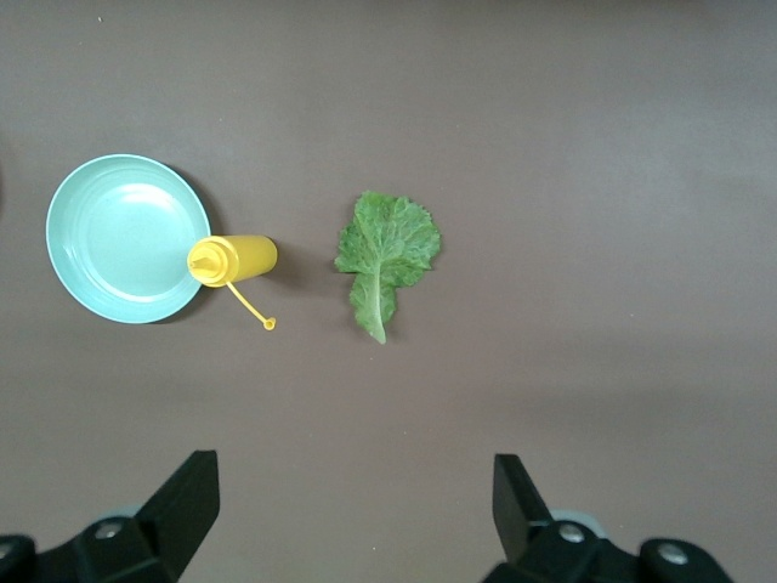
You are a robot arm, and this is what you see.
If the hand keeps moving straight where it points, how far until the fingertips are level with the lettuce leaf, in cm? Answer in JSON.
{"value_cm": 39.1}
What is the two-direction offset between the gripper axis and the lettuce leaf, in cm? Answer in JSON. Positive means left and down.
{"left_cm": -0.9, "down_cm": -6.4}
